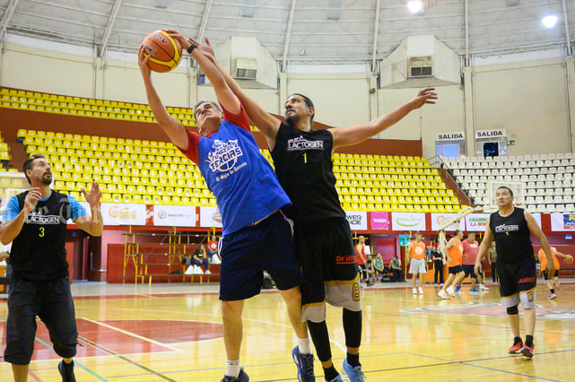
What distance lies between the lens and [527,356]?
5.87 meters

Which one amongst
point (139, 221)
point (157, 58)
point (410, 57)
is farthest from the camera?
point (410, 57)

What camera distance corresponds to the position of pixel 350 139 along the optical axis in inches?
162

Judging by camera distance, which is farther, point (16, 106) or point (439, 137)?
point (439, 137)

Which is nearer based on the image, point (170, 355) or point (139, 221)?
point (170, 355)

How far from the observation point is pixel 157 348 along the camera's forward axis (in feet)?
21.3

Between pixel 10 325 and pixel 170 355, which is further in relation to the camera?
pixel 170 355

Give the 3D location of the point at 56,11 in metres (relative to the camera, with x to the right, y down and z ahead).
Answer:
(-10.68, -8.30, 24.20)

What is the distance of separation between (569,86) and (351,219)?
50.0 ft

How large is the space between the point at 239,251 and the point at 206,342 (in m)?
3.86

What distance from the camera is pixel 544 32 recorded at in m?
28.1

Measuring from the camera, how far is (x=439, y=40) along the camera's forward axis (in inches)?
1106

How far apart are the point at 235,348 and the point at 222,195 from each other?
1.04 meters

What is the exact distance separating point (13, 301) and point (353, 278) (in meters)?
2.53

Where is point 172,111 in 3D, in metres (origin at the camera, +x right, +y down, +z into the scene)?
(-5.33, -3.68, 24.62)

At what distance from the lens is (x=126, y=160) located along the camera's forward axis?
68.9 ft

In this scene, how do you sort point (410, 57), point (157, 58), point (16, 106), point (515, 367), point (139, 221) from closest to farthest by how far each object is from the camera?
point (157, 58)
point (515, 367)
point (139, 221)
point (16, 106)
point (410, 57)

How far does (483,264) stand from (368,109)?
400 inches

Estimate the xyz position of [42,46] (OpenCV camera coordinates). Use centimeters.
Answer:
(-1163, -688, 2486)

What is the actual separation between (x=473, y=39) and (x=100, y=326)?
26.1 metres

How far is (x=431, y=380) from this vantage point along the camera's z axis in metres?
4.88

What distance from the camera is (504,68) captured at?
2918 centimetres

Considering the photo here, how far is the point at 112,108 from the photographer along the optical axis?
79.1ft
